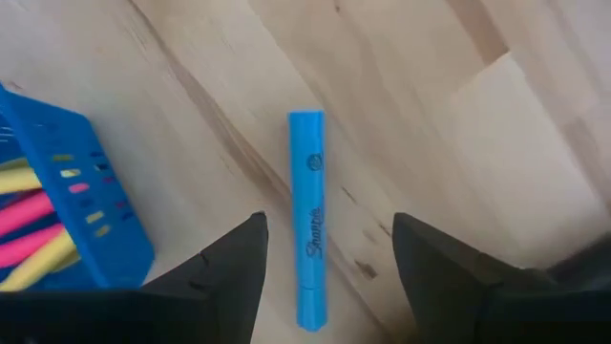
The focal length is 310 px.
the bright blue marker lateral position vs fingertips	Left: 0.8 centimeters.
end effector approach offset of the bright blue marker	4.0 centimeters.
